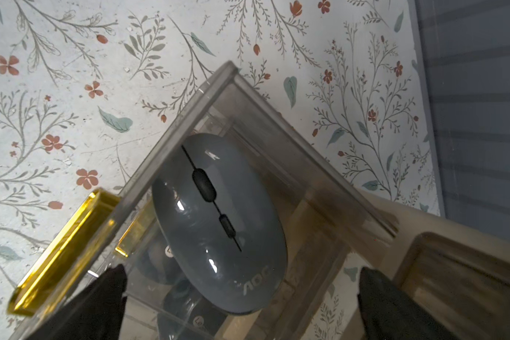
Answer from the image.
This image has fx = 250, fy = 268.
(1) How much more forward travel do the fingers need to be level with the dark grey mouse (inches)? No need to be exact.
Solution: roughly 2in
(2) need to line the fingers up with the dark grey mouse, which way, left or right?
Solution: left
